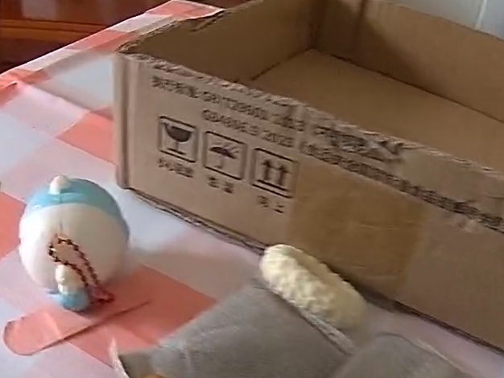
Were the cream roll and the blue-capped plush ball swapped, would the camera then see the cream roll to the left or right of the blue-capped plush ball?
left
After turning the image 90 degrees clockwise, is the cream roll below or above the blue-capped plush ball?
below
